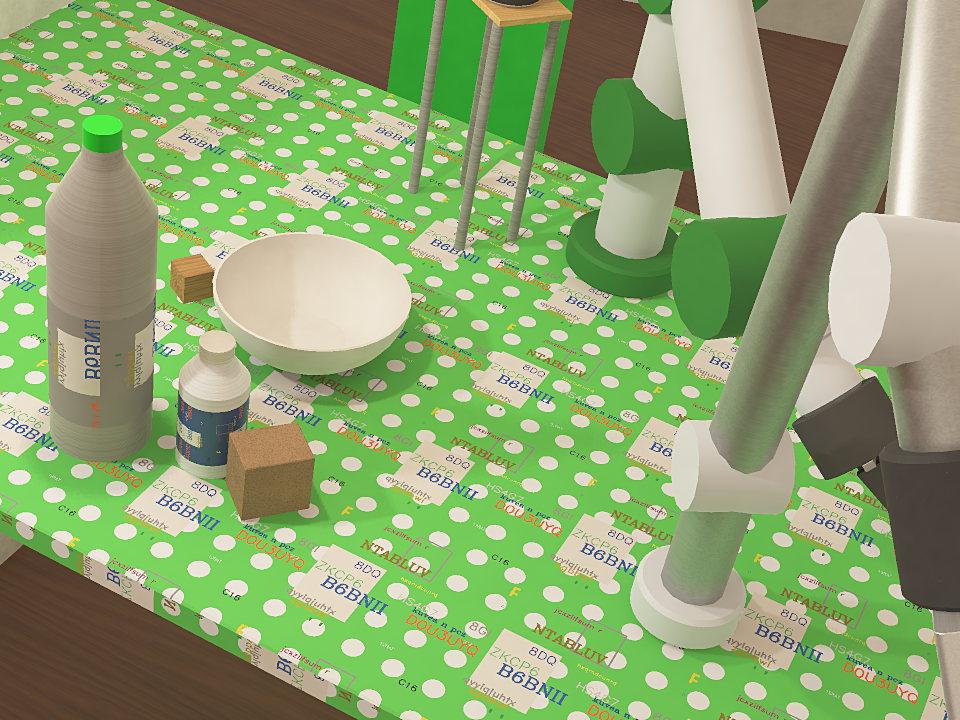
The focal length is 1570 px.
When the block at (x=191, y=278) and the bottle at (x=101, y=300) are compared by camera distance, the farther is the block.
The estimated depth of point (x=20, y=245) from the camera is 1.6 metres.
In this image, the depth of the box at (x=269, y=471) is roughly 1.3 metres.
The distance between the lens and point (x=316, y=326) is 1.5 metres.
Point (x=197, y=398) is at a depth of 1.3 metres.
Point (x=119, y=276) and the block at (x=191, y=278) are 0.3 metres apart.
